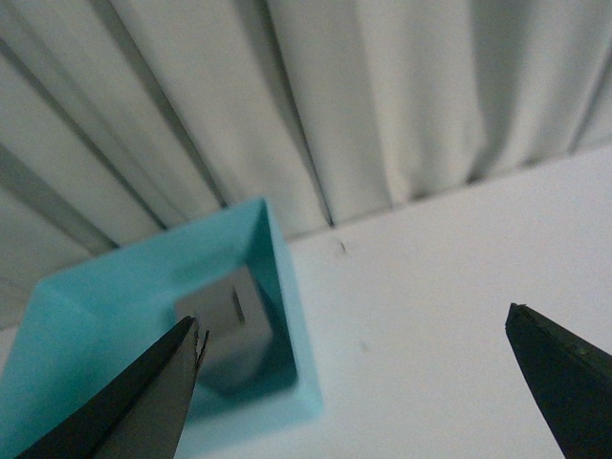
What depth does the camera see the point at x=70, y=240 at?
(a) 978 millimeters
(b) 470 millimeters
b
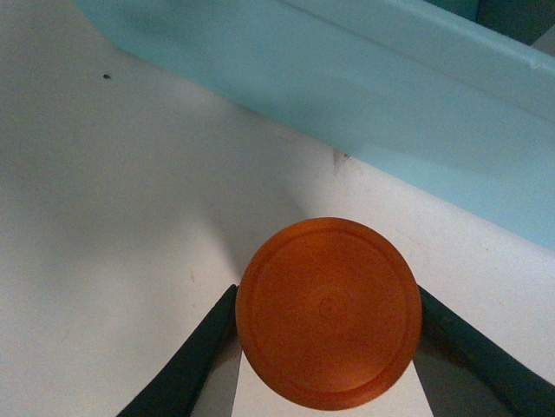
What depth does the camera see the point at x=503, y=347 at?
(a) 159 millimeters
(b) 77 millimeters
a
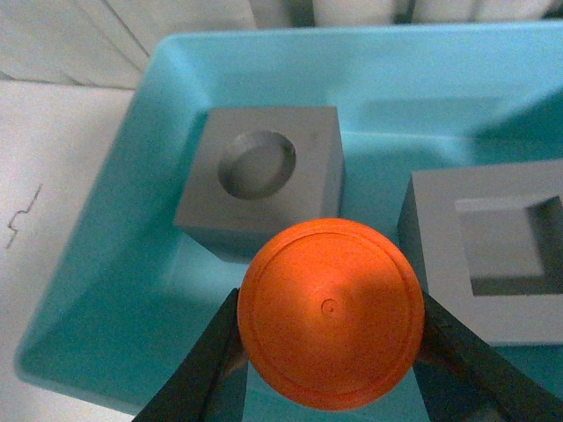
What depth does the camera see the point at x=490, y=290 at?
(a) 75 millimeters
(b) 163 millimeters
b
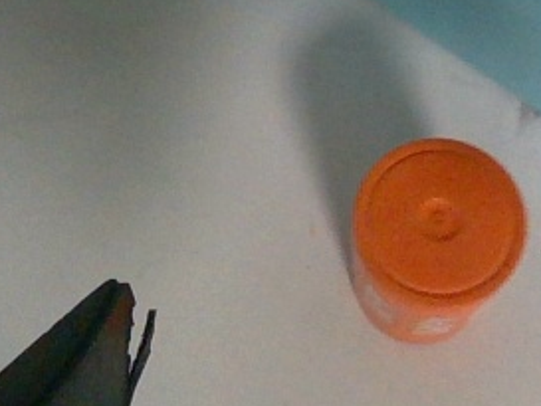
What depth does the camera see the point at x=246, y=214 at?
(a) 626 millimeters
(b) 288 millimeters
b
